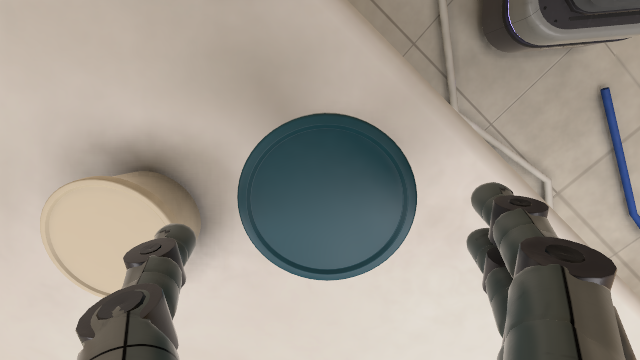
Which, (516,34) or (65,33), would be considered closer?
(65,33)

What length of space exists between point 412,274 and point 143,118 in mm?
331

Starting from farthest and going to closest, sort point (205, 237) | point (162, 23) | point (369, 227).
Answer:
1. point (205, 237)
2. point (162, 23)
3. point (369, 227)

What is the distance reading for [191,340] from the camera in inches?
13.40

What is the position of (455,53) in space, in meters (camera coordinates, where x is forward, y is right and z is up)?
(0.969, 0.506, 0.473)

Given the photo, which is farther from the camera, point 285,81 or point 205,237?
point 205,237

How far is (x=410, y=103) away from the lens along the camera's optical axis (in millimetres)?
243

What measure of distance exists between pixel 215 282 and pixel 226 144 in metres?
0.170

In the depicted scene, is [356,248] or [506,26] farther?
[506,26]

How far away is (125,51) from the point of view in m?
0.236

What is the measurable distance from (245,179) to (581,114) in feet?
4.641

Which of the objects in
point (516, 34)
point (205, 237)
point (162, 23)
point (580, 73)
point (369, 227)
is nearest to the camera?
point (369, 227)

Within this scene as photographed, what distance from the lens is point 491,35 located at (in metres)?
0.888

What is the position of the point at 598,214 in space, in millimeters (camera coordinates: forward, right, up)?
(1147, 1232, -153)

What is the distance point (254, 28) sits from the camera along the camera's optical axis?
0.747 ft

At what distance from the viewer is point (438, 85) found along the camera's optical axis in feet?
3.295

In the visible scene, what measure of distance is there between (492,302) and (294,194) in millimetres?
93

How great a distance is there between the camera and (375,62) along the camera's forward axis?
23.3 centimetres

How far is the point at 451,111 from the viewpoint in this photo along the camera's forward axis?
0.825 ft

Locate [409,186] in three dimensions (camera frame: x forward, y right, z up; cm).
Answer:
(13.1, 4.5, -0.3)

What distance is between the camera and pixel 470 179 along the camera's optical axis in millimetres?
264

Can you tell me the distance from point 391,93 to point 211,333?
36.0cm

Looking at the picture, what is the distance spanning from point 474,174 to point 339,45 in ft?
0.598
